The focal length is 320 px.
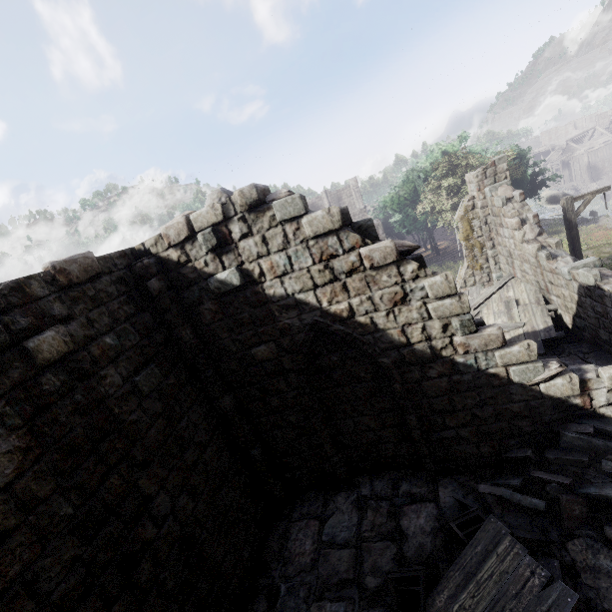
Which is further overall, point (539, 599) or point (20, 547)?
point (539, 599)

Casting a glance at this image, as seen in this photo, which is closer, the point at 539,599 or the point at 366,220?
the point at 539,599

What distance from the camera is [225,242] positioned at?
6.05 m

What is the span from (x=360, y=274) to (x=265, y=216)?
2.03 m

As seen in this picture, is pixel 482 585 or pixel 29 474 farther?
pixel 482 585

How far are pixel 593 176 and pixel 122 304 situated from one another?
87.6 metres

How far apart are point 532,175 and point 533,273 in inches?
1026

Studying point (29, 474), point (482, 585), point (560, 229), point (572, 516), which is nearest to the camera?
point (29, 474)

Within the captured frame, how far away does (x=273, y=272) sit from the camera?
607 cm

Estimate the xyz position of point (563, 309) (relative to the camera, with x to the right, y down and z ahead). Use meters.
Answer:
(8.12, 0.11, 10.18)

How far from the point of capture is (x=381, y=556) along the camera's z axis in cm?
593

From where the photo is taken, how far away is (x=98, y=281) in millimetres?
5218

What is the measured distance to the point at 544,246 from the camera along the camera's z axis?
10.8 metres

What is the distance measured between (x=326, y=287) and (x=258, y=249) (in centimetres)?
148

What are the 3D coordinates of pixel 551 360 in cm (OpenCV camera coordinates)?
(453, 100, 595)

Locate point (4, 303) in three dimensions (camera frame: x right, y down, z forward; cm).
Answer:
(-363, -4, 380)

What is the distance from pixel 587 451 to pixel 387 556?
13.2ft

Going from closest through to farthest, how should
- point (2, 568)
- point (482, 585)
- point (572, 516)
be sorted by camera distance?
1. point (2, 568)
2. point (482, 585)
3. point (572, 516)

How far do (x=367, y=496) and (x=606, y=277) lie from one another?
8.09 meters

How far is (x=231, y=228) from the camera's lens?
5.95m

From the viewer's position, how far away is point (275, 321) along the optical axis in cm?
638

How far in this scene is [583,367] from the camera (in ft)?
19.8

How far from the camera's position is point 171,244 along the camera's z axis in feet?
20.1
